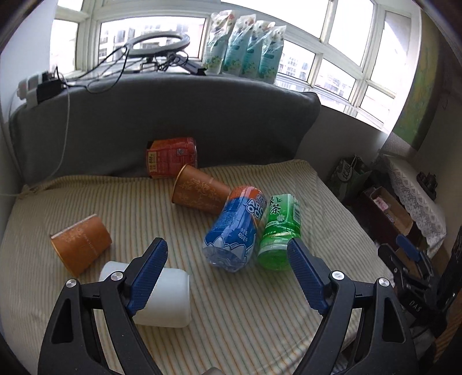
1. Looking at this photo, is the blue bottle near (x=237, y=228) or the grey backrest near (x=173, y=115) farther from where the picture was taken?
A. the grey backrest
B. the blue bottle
A
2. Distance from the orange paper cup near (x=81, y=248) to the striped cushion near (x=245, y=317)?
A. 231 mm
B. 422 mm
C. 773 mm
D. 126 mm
A
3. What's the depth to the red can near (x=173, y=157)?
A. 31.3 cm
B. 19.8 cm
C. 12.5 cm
A
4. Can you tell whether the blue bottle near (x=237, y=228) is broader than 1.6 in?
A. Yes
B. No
A
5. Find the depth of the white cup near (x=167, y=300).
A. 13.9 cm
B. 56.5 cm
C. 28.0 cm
A
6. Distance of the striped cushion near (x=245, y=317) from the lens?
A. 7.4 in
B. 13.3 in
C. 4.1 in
A
